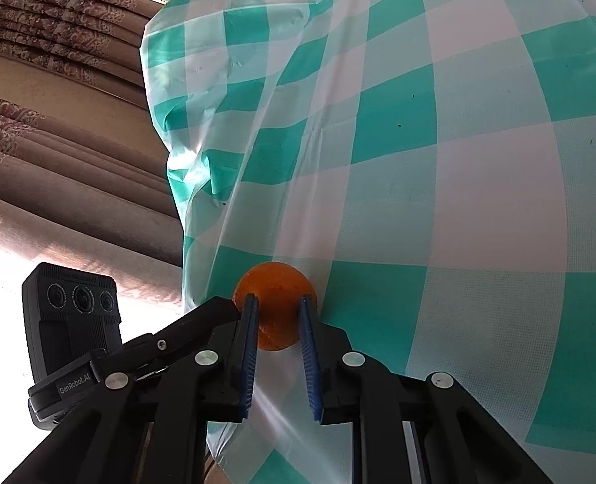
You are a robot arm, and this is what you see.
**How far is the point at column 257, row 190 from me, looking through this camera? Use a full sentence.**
The depth of the point at column 257, row 190 is 9.2 inches.

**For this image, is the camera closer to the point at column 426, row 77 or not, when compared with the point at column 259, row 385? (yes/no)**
yes

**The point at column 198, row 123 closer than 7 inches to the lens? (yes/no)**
no

